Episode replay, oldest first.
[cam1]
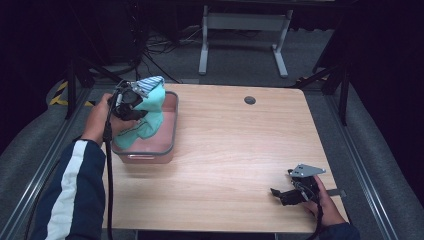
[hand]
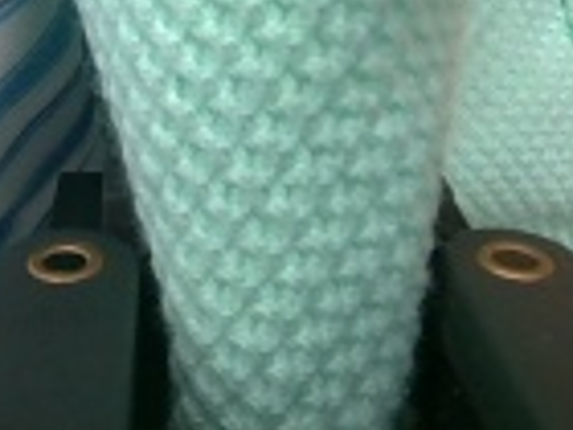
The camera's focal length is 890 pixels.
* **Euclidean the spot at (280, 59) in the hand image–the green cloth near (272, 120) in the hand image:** 0.2 inches
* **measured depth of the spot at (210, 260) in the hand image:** 2.9 inches
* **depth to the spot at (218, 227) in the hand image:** 2.8 inches
